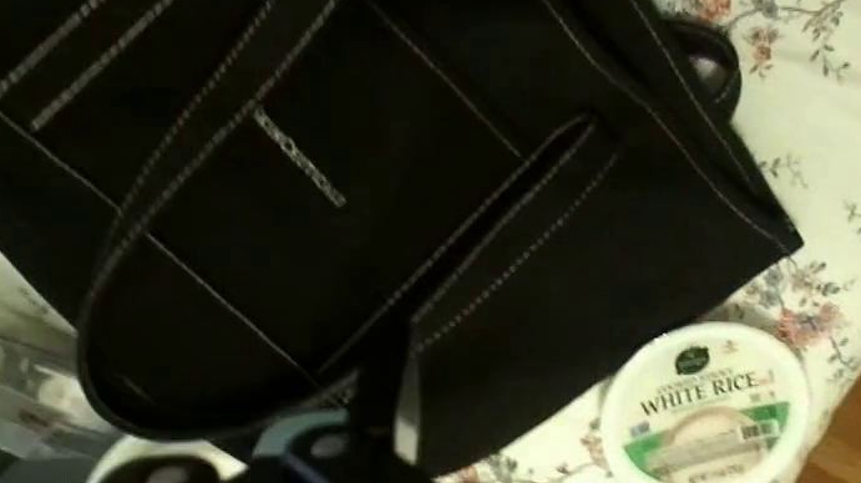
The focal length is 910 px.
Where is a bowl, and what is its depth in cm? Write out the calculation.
Position in the image: (707, 416)
Opposite edges: (600, 436), (807, 396)
Span in the image = sqrt((807 - 600)^2 + (436 - 396)^2) = 211 px
True span ≈ 13.5 cm
Depth = focal length * true span / span in the image = 910 * 13.5 / 211 = 58.2 cm
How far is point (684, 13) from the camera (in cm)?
52.1
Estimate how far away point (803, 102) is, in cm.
53.5
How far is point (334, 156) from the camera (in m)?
0.51
